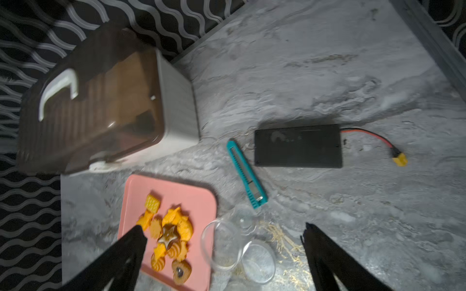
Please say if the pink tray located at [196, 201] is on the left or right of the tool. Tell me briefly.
It's left for the pink tray.
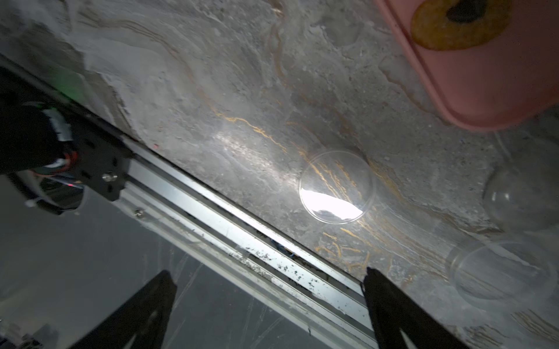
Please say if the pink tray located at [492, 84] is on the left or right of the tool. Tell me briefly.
It's right for the pink tray.
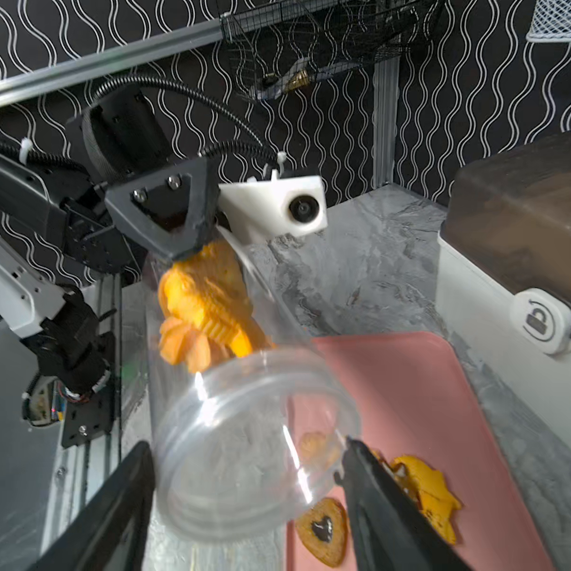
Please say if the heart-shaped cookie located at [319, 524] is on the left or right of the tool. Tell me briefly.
It's right for the heart-shaped cookie located at [319, 524].
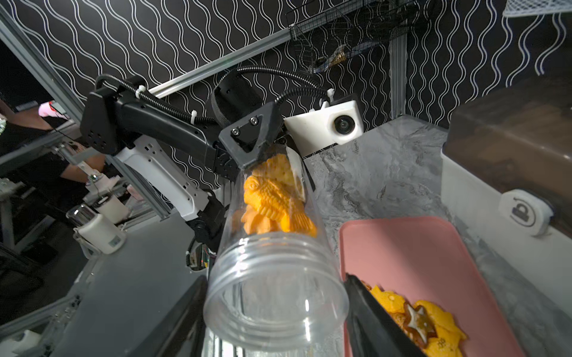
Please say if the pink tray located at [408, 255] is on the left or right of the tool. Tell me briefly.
It's right for the pink tray.
